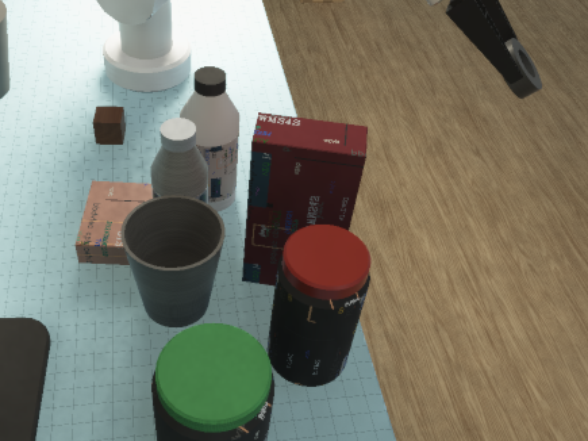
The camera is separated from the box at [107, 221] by 0.629m.
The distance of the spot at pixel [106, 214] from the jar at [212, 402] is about 0.273m.
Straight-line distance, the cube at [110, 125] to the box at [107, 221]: 0.149m.
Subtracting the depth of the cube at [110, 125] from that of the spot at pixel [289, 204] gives -0.178m.
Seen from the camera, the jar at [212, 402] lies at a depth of 0.431m.
